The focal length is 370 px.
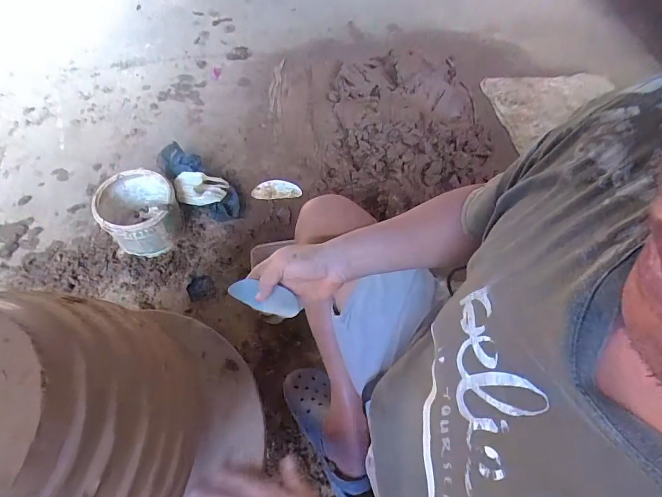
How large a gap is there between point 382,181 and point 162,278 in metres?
0.61

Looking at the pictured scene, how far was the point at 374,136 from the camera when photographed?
3.377 feet

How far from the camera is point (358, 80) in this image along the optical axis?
1.13 m

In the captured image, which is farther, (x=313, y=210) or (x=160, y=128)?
(x=160, y=128)

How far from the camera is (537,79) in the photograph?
1305mm

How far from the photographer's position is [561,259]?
0.740ft

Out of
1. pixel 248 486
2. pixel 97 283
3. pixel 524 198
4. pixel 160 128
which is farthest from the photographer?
pixel 160 128

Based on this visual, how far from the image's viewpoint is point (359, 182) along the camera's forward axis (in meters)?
1.00

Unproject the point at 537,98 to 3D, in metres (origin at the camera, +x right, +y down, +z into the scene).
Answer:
(0.694, -0.506, 1.250)

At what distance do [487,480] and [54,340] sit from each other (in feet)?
1.00

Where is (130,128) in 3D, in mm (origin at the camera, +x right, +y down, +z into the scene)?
(-613, -367, 1138)

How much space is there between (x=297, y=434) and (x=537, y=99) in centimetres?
126.1

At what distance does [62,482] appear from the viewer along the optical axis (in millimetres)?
240

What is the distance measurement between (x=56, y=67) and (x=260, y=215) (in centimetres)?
89.8

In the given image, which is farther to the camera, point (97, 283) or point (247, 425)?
point (97, 283)

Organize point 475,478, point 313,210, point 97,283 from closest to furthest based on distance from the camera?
point 475,478
point 313,210
point 97,283

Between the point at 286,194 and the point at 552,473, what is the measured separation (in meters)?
0.95

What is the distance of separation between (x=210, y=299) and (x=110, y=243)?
0.30m

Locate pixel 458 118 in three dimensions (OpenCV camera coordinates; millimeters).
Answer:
(364, -371, 1056)

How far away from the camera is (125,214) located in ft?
3.20

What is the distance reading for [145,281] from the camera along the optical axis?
35.73 inches

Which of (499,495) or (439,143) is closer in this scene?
(499,495)

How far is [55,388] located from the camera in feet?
0.82
